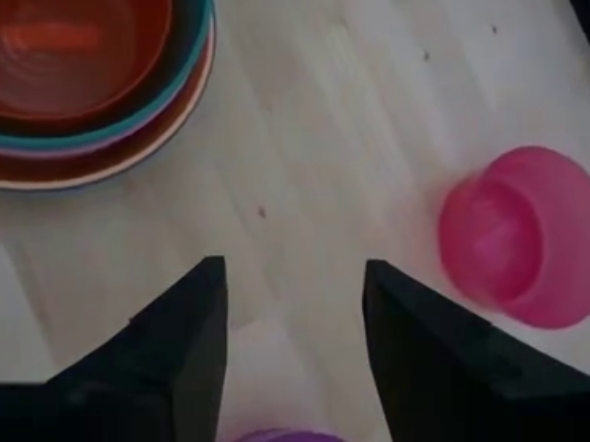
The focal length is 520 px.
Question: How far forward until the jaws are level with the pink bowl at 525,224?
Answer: 25.9 centimetres

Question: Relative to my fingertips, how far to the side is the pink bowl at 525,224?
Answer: Right by 20.3 centimetres

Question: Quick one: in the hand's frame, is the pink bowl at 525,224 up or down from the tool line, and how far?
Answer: Down by 10.0 centimetres

